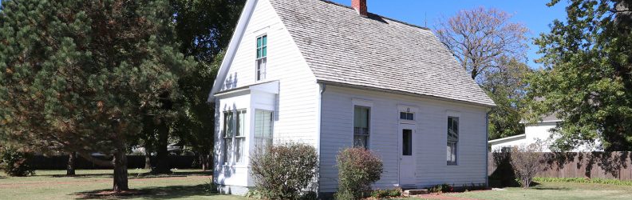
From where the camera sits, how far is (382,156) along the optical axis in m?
17.5

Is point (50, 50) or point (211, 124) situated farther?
point (211, 124)

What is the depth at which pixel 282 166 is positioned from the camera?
14798 millimetres

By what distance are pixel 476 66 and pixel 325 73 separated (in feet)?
105

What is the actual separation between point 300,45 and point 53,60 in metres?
7.03

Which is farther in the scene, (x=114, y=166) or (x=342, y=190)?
(x=114, y=166)

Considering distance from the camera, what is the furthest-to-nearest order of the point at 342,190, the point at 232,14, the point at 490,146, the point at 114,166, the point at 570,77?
the point at 490,146, the point at 232,14, the point at 570,77, the point at 114,166, the point at 342,190

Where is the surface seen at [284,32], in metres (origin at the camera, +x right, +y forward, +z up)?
(-0.98, 17.61, 2.10)

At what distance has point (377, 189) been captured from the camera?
17.2m

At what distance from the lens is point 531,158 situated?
21.7 meters

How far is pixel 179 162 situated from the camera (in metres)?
48.8

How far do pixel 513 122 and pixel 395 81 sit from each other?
3312 cm

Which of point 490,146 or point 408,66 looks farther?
point 490,146

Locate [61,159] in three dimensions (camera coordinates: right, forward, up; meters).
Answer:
(-20.31, 44.44, -4.74)

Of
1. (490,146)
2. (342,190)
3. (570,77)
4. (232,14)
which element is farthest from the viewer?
(490,146)

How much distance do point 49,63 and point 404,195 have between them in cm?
1107

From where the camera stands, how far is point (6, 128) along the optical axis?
640 inches

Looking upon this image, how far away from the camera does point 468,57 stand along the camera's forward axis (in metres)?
45.7

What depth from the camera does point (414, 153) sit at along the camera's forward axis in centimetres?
1845

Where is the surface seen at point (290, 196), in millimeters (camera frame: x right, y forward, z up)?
(-674, 15154, -2556)

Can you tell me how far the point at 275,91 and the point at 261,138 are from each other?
1.51 m

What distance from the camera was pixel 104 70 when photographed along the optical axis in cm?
1615

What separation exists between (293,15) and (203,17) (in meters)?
13.8
